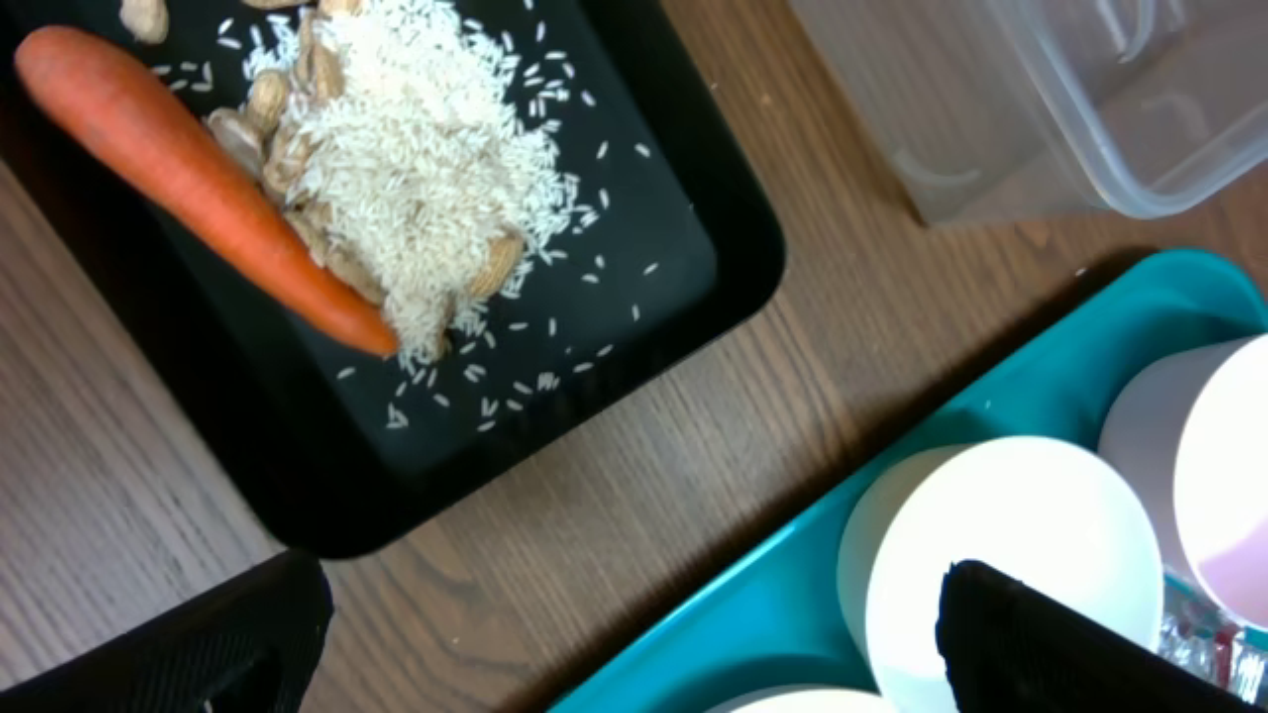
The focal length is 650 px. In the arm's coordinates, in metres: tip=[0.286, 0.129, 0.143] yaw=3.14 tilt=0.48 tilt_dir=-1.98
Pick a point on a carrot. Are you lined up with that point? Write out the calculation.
Carrot: at (94, 88)
Going straight down, the gripper lands at: (552, 440)
Error right in the picture ≈ -0.134 m
Error up in the picture ≈ 0.109 m
Picture right, in the arm's axes = (cos(yaw), sin(yaw)) = (cos(3.14), sin(3.14)) = (-1.000, 0.002)
Picture up, in the arm's axes = (-sin(yaw), cos(yaw)) = (-0.002, -1.000)
Move = error right × picture right + error up × picture up = -0.134 × (-1.000, 0.002) + 0.109 × (-0.002, -1.000) = (0.134, -0.109) m
Goal = tip + move = (0.286, 0.129) + (0.134, -0.109) = (0.420, 0.020) m
Distance to move = √(0.134² + (-0.109)²) = 0.173 m
Lined up (within 0.02 m)? 0.173 ≥ 0.02, so no
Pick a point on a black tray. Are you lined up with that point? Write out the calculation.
Black tray: at (341, 478)
Going straight down, the gripper lands at: (552, 440)
Error right in the picture ≈ -0.074 m
Error up in the picture ≈ -0.011 m
Picture right, in the arm's axes = (cos(yaw), sin(yaw)) = (cos(3.14), sin(3.14)) = (-1.000, 0.002)
Picture up, in the arm's axes = (-sin(yaw), cos(yaw)) = (-0.002, -1.000)
Move = error right × picture right + error up × picture up = -0.074 × (-1.000, 0.002) + (-0.011) × (-0.002, -1.000) = (0.074, 0.011) m
Goal = tip + move = (0.286, 0.129) + (0.074, 0.011) = (0.360, 0.140) m
Distance to move = √(0.074² + 0.011²) = 0.075 m
Lined up (within 0.02 m)? 0.075 ≥ 0.02, so no
